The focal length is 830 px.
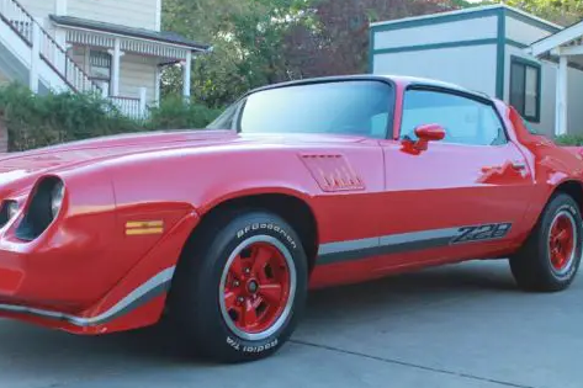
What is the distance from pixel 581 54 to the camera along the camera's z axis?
1786 cm

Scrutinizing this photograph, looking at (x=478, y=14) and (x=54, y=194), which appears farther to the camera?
(x=478, y=14)

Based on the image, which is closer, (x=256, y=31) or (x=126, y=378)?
(x=126, y=378)

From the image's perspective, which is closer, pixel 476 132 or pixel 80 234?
pixel 80 234

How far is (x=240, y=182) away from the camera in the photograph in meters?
3.86

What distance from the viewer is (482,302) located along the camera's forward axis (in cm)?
571

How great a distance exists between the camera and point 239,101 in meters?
5.64

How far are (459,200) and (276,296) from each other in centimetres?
160

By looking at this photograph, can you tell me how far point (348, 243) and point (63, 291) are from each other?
5.40 ft

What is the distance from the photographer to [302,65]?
38.5m

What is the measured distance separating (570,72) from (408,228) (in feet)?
61.7

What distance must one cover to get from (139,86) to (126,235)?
2036 cm

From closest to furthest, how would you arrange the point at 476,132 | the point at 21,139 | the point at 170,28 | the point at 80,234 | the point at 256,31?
the point at 80,234, the point at 476,132, the point at 21,139, the point at 170,28, the point at 256,31

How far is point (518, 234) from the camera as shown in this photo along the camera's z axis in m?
5.76

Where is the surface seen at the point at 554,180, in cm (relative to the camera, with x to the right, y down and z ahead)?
(187, -10, 602)

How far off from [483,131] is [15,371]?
11.5 ft

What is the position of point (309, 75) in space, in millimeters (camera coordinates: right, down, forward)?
(838, -5388, 37922)

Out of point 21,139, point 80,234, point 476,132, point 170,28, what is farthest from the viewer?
point 170,28

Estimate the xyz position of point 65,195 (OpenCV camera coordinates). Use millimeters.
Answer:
(-911, 5, 3327)

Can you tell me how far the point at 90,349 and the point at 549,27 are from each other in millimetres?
19810

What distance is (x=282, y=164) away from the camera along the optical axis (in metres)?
4.09

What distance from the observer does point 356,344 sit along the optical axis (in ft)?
14.4

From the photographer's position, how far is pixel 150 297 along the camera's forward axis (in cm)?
356
